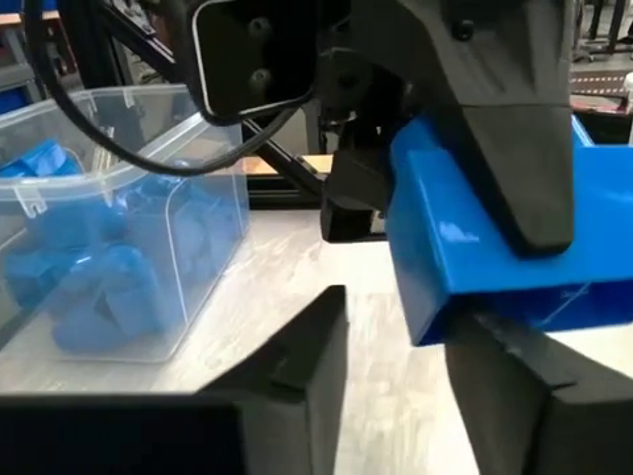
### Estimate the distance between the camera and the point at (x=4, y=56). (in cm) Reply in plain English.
Somewhere near 324.9 cm.

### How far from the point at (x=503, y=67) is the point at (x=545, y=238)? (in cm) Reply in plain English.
roughly 4.3 cm

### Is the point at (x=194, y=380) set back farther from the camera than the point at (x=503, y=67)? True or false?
True

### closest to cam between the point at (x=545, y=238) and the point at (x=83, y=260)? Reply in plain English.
Pretty sure it's the point at (x=545, y=238).

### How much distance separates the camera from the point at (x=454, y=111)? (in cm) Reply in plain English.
About 9.5 cm from the camera.

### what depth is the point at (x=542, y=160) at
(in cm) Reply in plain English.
8.9 cm from the camera.

